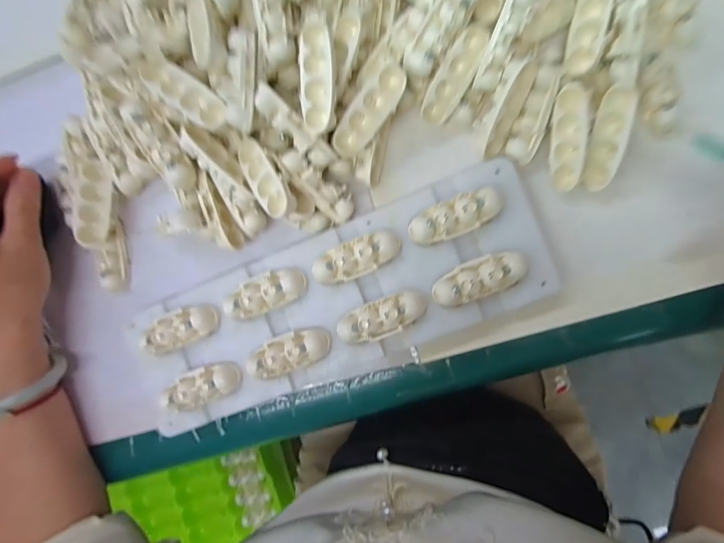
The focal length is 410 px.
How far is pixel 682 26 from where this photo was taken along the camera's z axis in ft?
0.833

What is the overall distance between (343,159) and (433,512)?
0.841 ft

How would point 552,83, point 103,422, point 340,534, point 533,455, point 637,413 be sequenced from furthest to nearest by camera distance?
point 637,413
point 533,455
point 103,422
point 340,534
point 552,83

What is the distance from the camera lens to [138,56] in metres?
0.270

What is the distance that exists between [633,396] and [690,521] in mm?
814

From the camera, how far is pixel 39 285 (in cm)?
32.5

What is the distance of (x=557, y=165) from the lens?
26.7cm

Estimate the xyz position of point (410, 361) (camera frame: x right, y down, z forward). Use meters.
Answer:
(0.037, 0.067, 0.303)

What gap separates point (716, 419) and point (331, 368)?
0.903 ft

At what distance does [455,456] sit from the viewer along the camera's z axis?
41.6 centimetres

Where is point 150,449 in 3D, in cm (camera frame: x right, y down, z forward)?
(-17.7, 15.1, 35.8)

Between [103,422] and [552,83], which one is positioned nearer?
[552,83]

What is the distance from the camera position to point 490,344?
0.962 ft

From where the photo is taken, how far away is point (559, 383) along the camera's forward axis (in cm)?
44.0

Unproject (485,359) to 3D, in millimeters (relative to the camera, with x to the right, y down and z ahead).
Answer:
(93, 66, 298)

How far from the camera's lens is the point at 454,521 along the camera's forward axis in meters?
0.269

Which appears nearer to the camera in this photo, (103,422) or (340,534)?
(340,534)

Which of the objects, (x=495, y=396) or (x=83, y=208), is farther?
(x=495, y=396)

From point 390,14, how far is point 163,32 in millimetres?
149

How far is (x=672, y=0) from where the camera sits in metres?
0.252

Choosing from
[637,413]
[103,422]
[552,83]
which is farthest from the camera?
[637,413]

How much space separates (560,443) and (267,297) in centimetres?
32.1

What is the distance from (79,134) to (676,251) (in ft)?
1.447
